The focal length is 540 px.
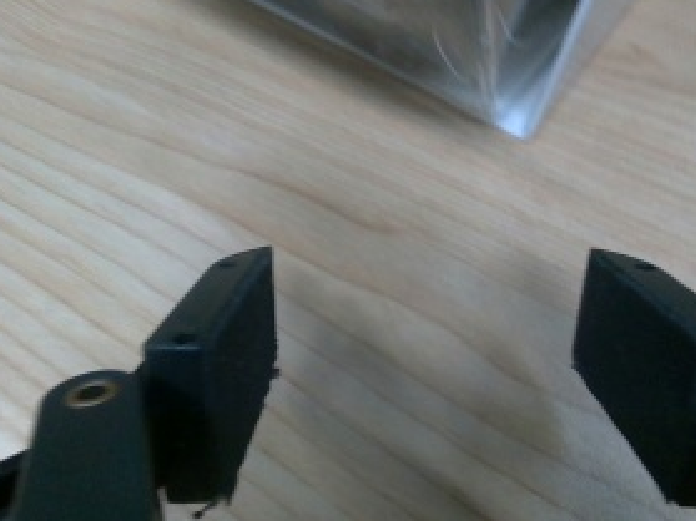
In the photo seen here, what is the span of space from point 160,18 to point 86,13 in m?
0.024

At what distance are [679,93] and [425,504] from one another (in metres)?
0.136

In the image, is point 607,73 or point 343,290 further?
point 607,73

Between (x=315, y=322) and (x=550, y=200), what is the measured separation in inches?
2.66

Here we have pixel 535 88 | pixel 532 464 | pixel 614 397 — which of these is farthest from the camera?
pixel 535 88

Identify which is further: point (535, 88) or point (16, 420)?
point (535, 88)

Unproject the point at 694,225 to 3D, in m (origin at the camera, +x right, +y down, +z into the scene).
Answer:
(0.088, -0.009, 0.133)

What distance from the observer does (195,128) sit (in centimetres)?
15.1

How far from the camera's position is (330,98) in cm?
15.5

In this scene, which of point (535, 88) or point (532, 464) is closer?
point (532, 464)

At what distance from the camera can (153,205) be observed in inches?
5.47

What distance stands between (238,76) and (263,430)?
0.102m

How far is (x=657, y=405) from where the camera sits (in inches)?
2.83

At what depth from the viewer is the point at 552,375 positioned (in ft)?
0.379

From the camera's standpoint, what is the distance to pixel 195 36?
16.9cm

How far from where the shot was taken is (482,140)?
0.147 m

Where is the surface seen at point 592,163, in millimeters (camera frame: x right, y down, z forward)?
(66, -26, 143)

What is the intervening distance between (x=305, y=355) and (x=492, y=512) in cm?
4.9

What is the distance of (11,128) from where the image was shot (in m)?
0.152

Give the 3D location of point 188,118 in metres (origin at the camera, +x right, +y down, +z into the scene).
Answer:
(-0.044, -0.039, 0.153)

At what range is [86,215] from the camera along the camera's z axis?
138 mm

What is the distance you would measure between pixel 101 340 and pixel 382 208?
0.237ft

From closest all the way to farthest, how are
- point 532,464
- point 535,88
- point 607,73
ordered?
point 532,464 < point 535,88 < point 607,73
